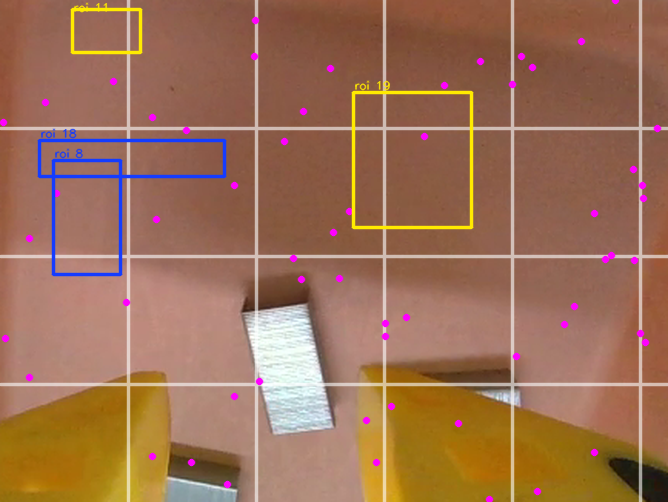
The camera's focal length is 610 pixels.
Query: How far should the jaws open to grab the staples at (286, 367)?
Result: 0.012 m
